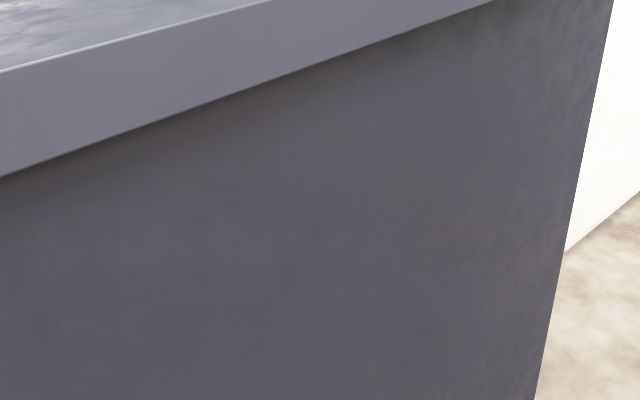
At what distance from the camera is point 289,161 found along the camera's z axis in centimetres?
41.8

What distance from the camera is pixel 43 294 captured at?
1.087 ft

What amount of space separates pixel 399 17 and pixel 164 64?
185mm

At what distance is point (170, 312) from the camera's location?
0.401 m

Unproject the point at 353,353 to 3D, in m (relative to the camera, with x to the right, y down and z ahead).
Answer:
(0.039, 0.178, 0.588)

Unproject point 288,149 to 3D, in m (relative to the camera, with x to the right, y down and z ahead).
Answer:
(-0.026, -0.041, 0.413)

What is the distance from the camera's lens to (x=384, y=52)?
0.438m

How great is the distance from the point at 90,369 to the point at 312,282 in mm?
206

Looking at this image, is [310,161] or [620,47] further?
[620,47]

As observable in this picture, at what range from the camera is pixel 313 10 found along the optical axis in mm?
329

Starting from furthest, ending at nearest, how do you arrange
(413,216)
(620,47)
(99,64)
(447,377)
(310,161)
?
(620,47), (447,377), (413,216), (310,161), (99,64)

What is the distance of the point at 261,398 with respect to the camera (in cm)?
51.4

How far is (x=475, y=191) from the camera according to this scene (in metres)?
0.620

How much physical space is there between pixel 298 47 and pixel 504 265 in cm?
54.4

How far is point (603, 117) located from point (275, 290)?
1.668 m

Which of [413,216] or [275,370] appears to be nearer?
[275,370]

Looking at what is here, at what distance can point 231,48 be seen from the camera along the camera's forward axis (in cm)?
30.4

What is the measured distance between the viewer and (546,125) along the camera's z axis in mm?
668

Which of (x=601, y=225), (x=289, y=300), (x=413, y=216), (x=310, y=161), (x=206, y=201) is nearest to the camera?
(x=206, y=201)

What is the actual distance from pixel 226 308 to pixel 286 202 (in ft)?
0.345

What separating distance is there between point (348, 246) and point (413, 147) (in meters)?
0.119

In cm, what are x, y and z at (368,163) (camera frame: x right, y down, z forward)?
(4.6, -3.4, 47.9)

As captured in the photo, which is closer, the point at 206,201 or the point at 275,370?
the point at 206,201
